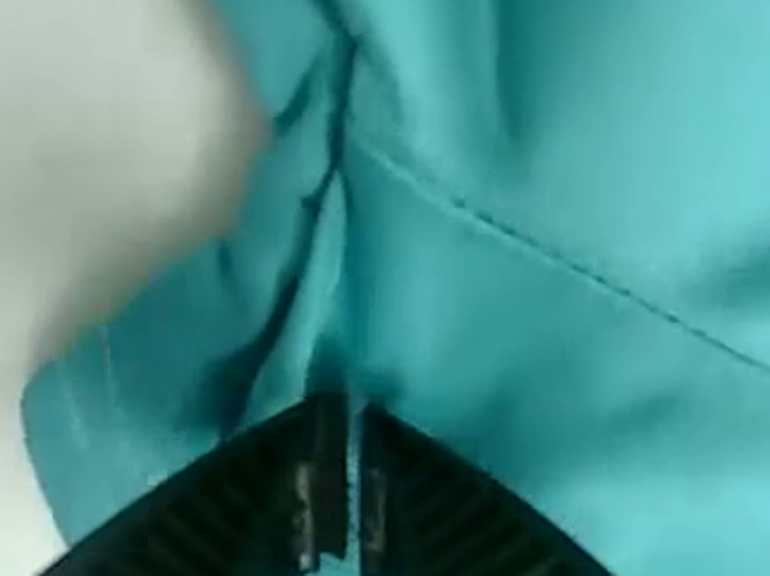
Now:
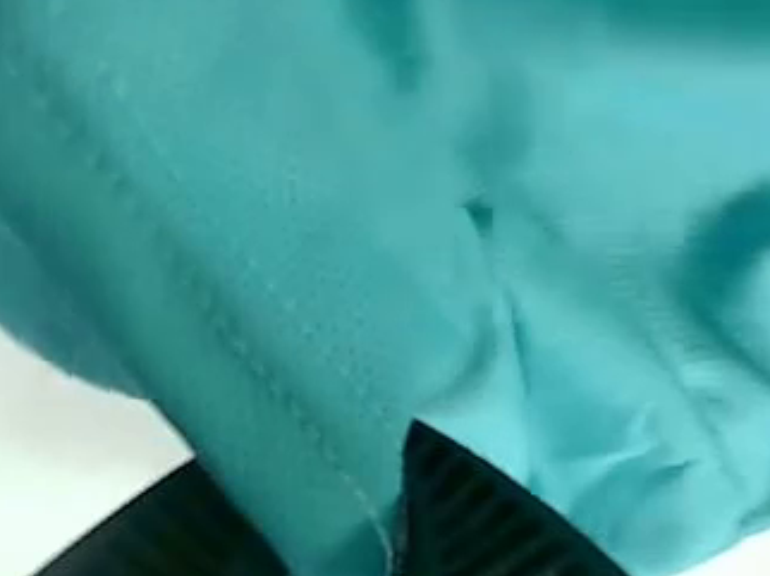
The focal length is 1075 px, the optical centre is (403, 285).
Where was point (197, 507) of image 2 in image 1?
on the gripper
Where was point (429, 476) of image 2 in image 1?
on the gripper
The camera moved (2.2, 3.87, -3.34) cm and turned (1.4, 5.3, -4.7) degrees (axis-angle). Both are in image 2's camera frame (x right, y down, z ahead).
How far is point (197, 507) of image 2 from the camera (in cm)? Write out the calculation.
Same point in image 1: it moves with the camera, so can't triangulate
Depth by eye ~ 11.0 cm
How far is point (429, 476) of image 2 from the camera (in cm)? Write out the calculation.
Same point in image 1: it moves with the camera, so can't triangulate
Depth by eye ~ 11.8 cm
